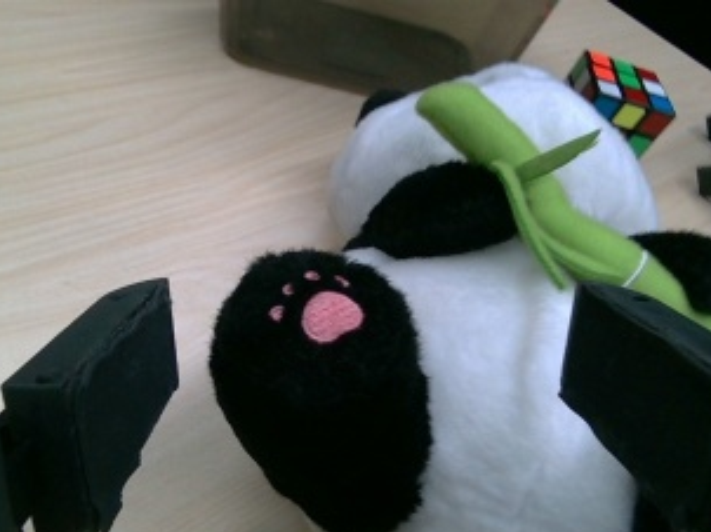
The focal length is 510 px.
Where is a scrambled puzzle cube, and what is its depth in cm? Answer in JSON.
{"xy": [620, 88], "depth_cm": 33.1}
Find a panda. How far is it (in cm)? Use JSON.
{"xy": [453, 497], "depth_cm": 12.5}
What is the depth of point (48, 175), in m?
0.258
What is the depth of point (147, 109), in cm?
30.3
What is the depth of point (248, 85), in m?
0.338
